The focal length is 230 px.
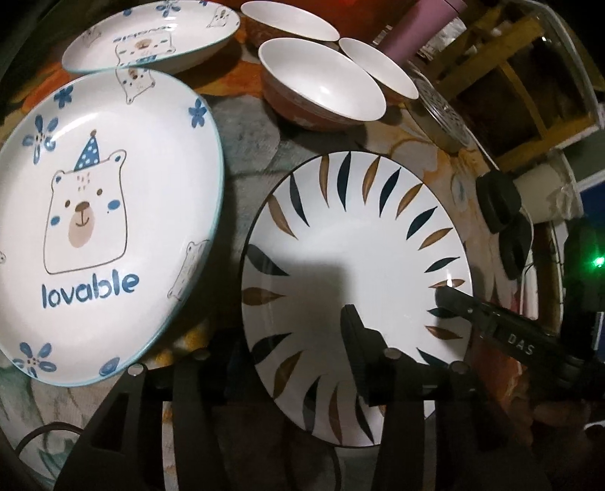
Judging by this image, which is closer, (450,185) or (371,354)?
(371,354)

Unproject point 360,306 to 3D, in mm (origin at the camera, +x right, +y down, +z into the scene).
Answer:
(40, 37, 151)

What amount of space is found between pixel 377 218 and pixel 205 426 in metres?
0.166

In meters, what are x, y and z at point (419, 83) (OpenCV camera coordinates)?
(0.188, -0.266, 0.261)

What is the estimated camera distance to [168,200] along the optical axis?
11.2 cm

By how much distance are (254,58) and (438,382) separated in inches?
11.67

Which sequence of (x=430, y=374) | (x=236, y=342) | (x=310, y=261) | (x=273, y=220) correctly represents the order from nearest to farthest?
(x=430, y=374) < (x=236, y=342) < (x=273, y=220) < (x=310, y=261)

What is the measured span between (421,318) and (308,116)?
176 mm

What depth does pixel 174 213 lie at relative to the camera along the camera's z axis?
11.0 centimetres

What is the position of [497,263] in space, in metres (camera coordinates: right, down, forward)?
(0.333, 0.022, 0.291)

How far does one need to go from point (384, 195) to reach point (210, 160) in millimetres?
127

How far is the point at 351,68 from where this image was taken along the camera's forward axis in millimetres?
164

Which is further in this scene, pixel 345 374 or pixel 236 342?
pixel 345 374

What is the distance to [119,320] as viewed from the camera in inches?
3.39

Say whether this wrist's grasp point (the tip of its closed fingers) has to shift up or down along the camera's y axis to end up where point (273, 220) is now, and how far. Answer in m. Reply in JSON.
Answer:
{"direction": "up", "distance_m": 0.051}

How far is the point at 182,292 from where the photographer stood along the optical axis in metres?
0.082

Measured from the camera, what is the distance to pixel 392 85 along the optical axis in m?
0.222

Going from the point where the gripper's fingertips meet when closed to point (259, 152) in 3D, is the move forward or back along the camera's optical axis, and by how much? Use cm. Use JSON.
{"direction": "forward", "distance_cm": 2.4}

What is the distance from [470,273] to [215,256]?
215mm

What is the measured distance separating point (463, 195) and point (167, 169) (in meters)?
0.358

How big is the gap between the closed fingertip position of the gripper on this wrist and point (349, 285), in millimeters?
40

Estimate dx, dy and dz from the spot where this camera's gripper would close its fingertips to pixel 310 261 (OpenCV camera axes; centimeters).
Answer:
(0.6, -2.8, 1.2)

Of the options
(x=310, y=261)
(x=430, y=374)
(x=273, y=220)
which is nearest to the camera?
(x=430, y=374)

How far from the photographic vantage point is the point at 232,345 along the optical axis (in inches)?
3.39

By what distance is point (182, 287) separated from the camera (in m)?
0.085

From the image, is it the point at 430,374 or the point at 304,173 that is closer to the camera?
the point at 430,374

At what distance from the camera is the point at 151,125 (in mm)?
111
